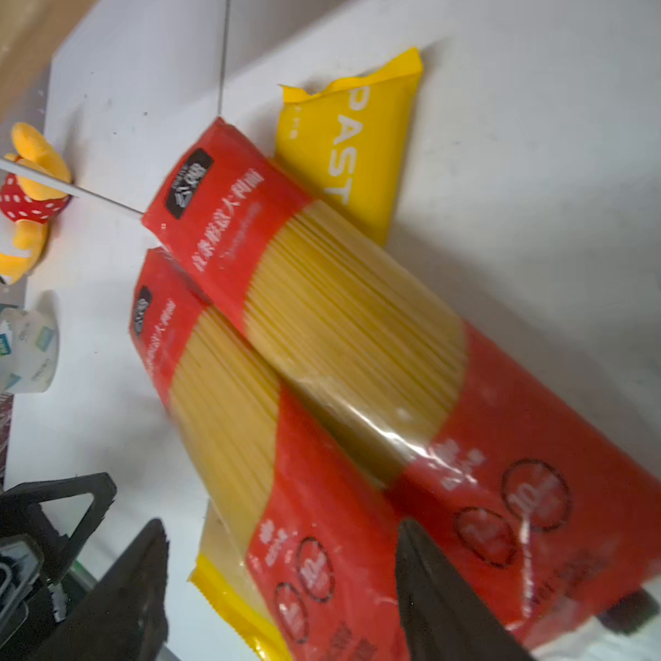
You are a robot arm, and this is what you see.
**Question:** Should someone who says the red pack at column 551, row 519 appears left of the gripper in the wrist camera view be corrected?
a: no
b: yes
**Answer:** b: yes

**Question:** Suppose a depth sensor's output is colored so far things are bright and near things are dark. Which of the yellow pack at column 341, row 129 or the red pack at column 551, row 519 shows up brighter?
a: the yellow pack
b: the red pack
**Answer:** a: the yellow pack

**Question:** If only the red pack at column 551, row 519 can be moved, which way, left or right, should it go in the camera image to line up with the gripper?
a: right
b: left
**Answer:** b: left

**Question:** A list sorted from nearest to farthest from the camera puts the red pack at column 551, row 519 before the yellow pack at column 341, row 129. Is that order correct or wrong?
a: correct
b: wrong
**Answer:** a: correct

